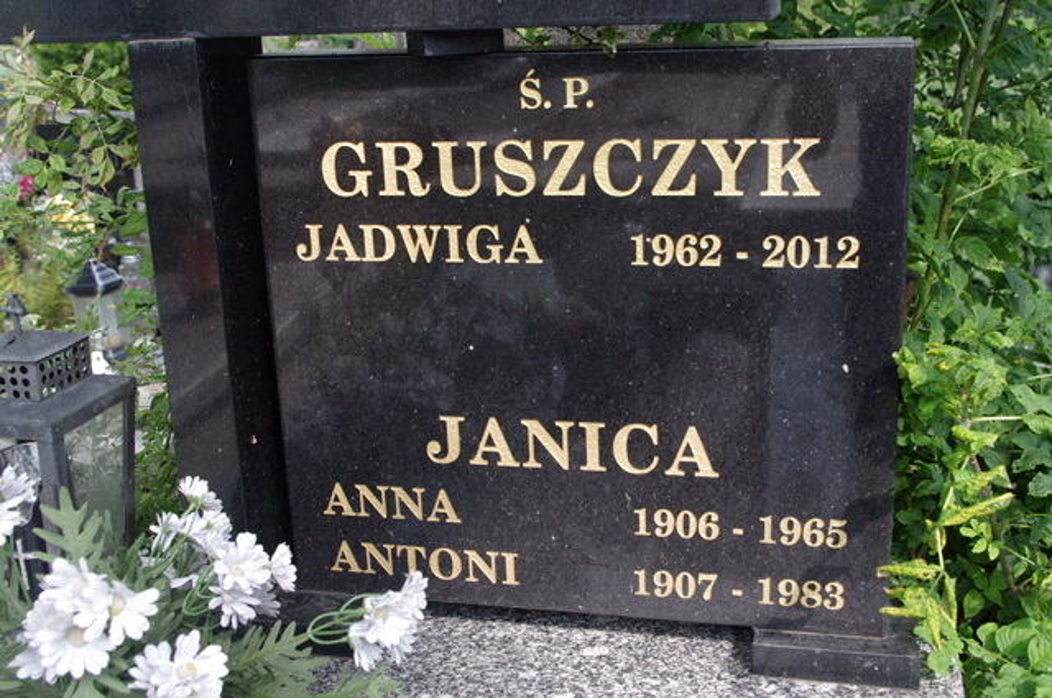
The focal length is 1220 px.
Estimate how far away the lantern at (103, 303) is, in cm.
260.0
